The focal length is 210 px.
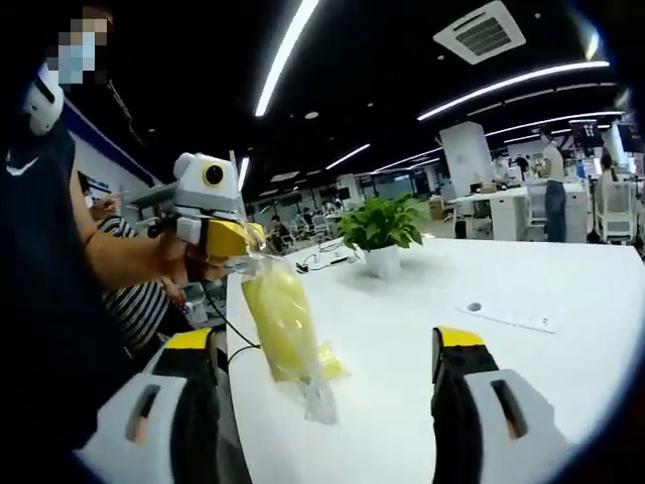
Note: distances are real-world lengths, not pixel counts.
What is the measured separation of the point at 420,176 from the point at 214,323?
18.335ft

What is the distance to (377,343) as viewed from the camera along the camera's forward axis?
442 mm

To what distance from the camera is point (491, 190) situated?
261.4cm

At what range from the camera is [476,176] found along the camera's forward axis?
3.906 metres

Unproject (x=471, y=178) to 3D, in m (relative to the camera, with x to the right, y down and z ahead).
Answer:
(3.483, -1.407, 4.032)

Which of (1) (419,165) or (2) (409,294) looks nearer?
(2) (409,294)

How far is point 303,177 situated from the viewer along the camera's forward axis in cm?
557.4

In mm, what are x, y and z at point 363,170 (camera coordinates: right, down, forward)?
(1033, -1798, 5423)

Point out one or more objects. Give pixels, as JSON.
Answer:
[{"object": "white table", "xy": [549, 358]}]

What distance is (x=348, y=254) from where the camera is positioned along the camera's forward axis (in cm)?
133.1

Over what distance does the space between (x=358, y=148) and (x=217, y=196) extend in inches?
212.39

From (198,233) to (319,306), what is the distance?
0.625m

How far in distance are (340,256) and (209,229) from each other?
120.3 centimetres

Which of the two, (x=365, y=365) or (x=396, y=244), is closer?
(x=365, y=365)

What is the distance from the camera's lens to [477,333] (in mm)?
339

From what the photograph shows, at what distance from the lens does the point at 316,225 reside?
5.655 m

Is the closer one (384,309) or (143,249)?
(143,249)

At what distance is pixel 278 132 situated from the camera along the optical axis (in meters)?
3.559
